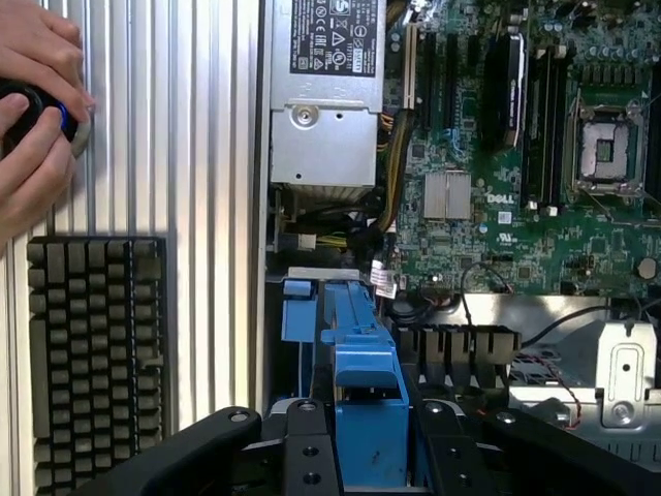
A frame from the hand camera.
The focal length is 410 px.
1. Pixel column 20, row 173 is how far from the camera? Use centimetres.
About 33.5 centimetres
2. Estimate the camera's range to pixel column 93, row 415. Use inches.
About 15.3 inches
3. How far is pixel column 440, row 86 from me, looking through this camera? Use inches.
About 15.2 inches
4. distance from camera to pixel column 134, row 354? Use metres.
About 0.390 metres
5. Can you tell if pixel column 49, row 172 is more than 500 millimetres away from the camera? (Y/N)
N
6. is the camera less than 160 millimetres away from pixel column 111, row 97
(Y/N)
N
